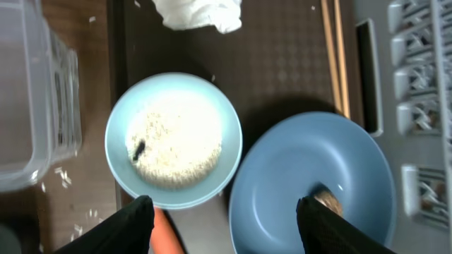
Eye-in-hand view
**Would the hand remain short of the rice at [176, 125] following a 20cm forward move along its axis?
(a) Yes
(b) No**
b

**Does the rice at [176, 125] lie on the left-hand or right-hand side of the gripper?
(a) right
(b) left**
b

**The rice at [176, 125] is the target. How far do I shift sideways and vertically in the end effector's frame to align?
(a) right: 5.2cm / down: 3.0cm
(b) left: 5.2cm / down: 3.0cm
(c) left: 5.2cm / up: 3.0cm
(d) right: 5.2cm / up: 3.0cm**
b

